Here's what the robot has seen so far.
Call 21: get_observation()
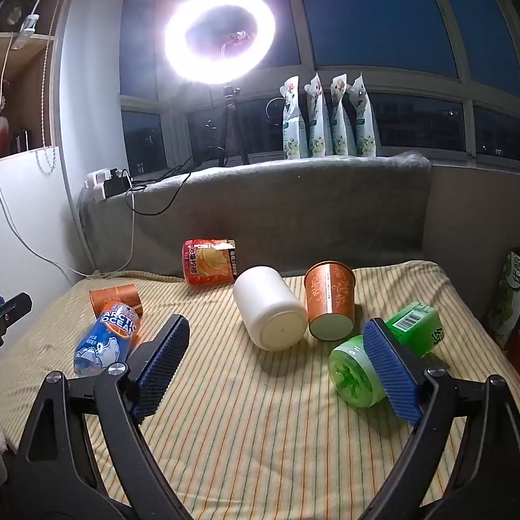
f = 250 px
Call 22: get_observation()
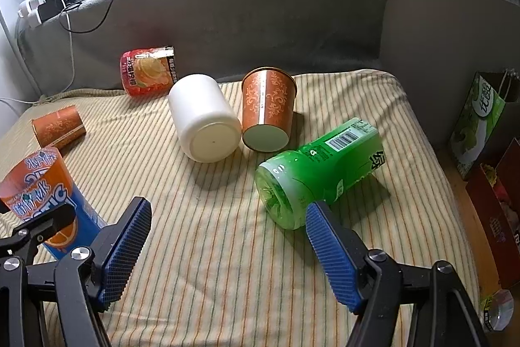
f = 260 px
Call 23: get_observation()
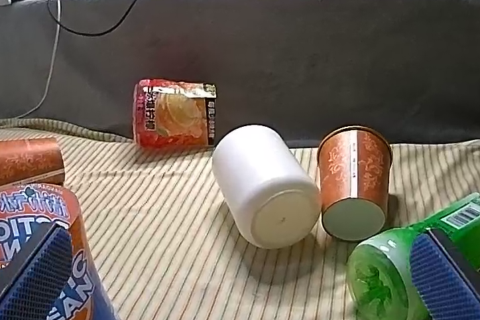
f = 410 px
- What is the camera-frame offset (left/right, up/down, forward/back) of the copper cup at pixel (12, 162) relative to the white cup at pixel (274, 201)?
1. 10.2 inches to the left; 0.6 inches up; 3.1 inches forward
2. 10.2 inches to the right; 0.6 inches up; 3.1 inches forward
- 1
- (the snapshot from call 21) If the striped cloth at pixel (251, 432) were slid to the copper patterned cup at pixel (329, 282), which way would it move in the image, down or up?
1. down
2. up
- 2
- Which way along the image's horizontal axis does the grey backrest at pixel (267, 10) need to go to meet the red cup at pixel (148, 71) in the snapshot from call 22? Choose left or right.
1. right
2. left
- 2
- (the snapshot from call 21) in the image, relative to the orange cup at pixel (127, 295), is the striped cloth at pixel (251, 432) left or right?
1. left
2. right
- 2
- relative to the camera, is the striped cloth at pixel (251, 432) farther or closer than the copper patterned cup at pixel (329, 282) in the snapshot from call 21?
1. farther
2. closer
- 2
